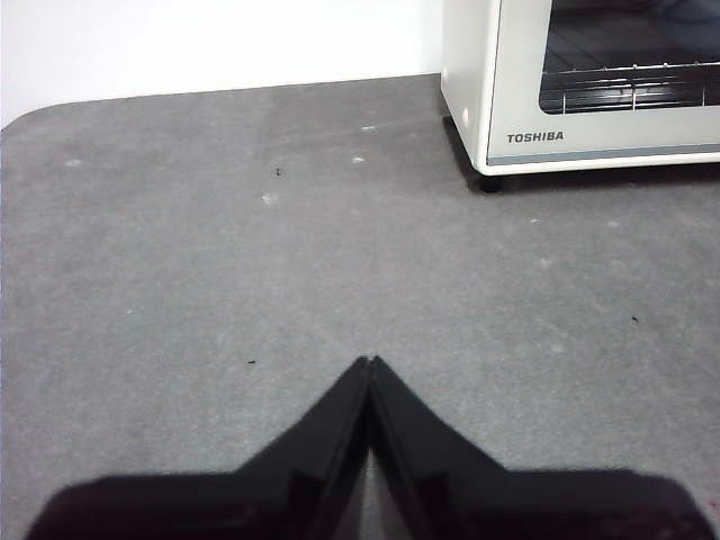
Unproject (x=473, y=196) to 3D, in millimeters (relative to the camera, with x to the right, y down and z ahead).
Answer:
(83, -59, 405)

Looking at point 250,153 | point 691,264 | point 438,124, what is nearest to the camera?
point 691,264

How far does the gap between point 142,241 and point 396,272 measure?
0.19 metres

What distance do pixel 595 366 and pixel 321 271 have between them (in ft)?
0.56

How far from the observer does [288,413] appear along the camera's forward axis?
245 millimetres

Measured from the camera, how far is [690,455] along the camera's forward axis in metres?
0.22

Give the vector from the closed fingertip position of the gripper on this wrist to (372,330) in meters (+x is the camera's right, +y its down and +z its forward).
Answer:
(0.002, 0.004, 0.164)

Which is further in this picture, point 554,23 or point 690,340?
point 554,23

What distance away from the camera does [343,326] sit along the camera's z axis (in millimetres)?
291

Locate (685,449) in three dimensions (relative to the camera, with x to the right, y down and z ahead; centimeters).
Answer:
(13.6, 7.7, 22.0)

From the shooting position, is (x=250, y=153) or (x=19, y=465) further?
(x=250, y=153)

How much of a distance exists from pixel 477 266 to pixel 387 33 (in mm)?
427

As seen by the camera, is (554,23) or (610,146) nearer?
(554,23)

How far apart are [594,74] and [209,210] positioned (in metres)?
0.30

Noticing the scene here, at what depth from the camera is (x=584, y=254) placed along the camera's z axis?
0.34 m

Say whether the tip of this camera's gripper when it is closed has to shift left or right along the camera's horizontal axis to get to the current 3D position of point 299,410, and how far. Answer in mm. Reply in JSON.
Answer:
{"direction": "left", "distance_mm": 34}

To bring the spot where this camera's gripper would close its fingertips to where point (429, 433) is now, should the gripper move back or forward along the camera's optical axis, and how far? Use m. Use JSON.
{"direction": "back", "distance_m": 0.033}

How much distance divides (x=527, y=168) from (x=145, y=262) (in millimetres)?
281

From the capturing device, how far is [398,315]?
0.971 ft

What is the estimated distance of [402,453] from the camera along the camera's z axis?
0.274ft

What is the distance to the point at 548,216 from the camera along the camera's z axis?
0.38m

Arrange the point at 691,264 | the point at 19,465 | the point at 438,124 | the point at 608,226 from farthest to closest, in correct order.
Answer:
the point at 438,124 > the point at 608,226 > the point at 691,264 > the point at 19,465

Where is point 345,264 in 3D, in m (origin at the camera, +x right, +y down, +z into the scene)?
(-0.015, -0.004, 0.339)

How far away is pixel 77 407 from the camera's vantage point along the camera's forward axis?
253 millimetres

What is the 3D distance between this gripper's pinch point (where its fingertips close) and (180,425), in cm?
15.5

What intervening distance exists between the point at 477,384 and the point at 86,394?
0.20m

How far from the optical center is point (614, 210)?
1.241 feet
